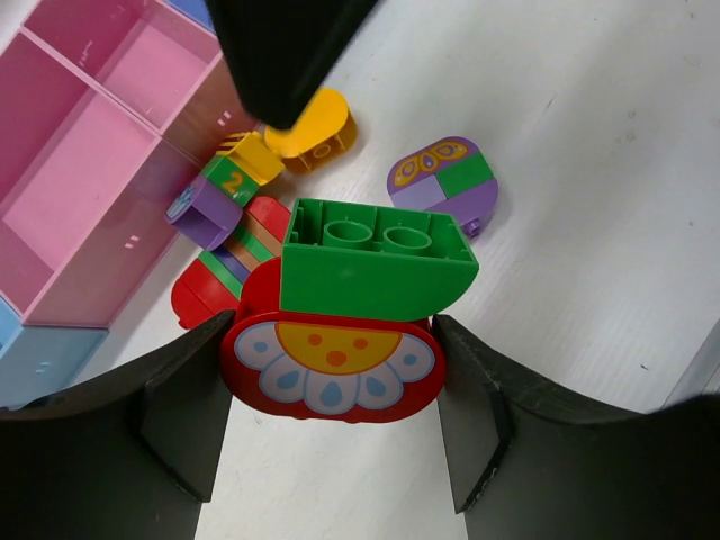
<question>Starting at the camera, which would the arm touch after the longer straight move, the green lego at x=361, y=261 or the green brick at x=468, y=173?</question>
<answer>The green brick.</answer>
<question>A laser rangefinder at the camera fires one pulse that strikes both the green brick at x=468, y=173 and the green lego at x=361, y=261. Does the reflection off the green brick at x=468, y=173 come back earlier?</question>
<answer>No.</answer>
